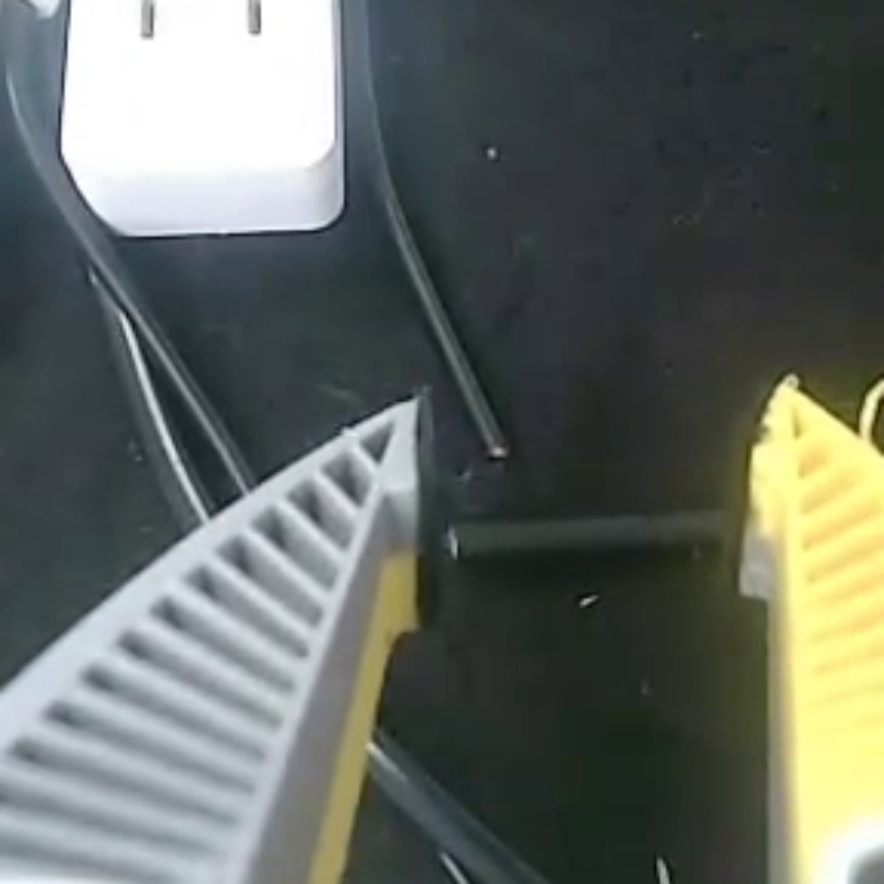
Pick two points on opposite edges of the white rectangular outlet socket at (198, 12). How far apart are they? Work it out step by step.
Actual span ≈ 3.1 cm
Edge pixels: (72, 12), (339, 12)
Apparent span = 339 − 72 = 267 px
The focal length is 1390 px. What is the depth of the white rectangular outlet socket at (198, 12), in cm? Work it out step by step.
Depth = focal length × actual span / apparent span = 1390 × 3.1 / 267 = 16.1 cm
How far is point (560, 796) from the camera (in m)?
0.156
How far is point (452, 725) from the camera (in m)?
0.158
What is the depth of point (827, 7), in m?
0.200
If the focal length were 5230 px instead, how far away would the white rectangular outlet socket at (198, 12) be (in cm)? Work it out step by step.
Depth = focal length × actual span / apparent span = 5230 × 3.1 / 267 = 60.7 cm
